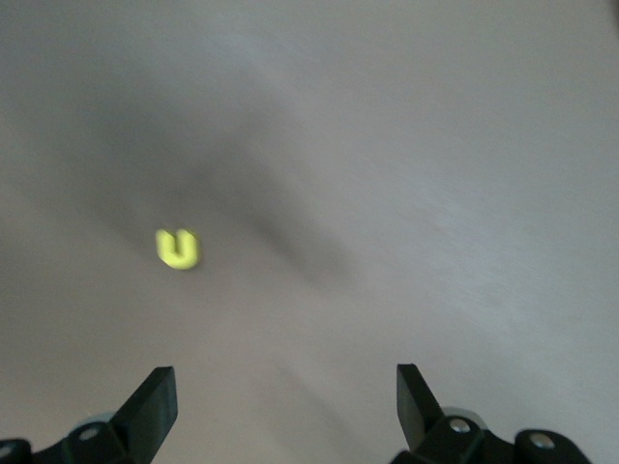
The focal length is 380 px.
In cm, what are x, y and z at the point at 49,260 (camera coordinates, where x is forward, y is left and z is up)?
(26.7, 18.9, -1.9)

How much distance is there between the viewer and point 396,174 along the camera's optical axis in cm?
24.7

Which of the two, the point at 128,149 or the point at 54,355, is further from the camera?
the point at 54,355

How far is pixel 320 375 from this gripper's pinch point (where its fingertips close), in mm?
117

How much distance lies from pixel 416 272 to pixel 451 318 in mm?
42

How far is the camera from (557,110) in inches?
9.31

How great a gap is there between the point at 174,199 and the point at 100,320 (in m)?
0.107

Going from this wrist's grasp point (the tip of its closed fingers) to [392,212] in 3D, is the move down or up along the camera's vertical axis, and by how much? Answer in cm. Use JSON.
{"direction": "up", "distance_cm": 7.4}

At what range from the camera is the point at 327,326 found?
0.869 ft

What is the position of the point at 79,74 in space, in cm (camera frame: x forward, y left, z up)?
(24.7, 15.5, 10.6)

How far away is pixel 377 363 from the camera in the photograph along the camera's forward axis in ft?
0.878

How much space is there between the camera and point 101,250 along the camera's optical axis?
0.264 m

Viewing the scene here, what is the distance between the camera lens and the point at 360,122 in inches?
9.58

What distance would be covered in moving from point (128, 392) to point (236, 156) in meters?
0.196

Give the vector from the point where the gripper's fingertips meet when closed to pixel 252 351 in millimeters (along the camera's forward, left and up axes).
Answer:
(107, 32, -26)

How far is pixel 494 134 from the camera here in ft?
0.789

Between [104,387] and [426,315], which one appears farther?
[104,387]

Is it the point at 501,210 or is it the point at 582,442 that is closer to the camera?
the point at 501,210

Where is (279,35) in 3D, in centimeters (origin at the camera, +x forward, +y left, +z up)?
(23.8, 2.1, 12.7)

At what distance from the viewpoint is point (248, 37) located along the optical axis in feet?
0.783

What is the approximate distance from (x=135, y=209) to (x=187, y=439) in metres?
0.178

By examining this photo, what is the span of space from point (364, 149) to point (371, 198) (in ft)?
0.108

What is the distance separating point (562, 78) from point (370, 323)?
0.201 m

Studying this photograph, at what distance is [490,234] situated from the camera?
0.820ft

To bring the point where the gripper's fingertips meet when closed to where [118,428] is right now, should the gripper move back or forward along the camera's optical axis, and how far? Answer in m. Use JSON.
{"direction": "back", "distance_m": 0.053}
